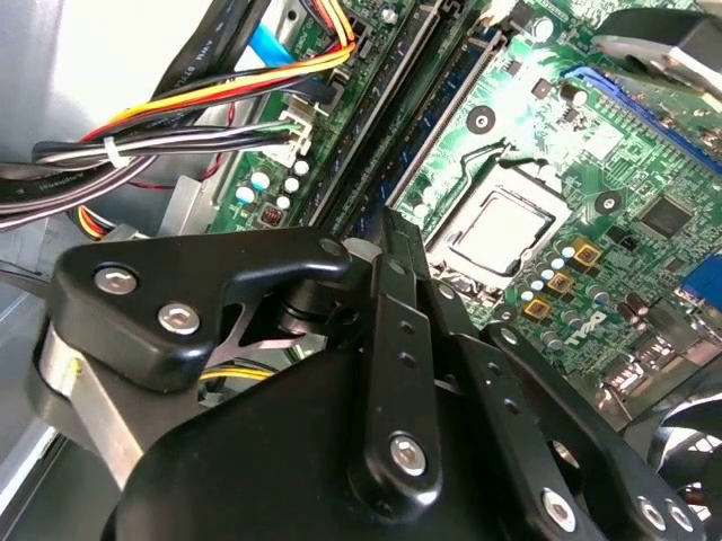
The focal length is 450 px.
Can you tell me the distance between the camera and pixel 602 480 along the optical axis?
0.293ft

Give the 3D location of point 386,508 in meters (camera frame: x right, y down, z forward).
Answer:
(0.004, 0.033, 0.061)

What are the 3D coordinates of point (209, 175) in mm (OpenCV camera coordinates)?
(-68, -42, 203)

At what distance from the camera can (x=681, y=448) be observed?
0.632ft

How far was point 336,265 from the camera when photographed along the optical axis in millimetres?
115

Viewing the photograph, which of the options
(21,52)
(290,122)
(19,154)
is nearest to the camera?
(290,122)

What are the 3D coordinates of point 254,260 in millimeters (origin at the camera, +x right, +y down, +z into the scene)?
(-23, -1, 97)

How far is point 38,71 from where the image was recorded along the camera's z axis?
18.7 cm

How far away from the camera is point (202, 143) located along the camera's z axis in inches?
5.42

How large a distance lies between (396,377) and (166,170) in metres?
0.172

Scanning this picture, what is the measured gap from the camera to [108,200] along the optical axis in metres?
0.211

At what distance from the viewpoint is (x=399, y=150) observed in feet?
0.603

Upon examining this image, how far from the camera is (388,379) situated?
7.8 cm

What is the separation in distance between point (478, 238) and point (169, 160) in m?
0.147

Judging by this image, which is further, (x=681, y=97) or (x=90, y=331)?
(x=681, y=97)

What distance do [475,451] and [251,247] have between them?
0.206 feet

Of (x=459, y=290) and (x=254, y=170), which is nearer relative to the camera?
(x=254, y=170)

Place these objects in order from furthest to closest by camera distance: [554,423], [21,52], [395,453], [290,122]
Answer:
[21,52] > [290,122] > [554,423] > [395,453]

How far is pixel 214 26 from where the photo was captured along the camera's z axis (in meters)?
0.115

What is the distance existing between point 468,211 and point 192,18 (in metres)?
0.139

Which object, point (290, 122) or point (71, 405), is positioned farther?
point (290, 122)

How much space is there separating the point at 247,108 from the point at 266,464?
0.511ft

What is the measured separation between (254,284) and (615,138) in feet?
0.563
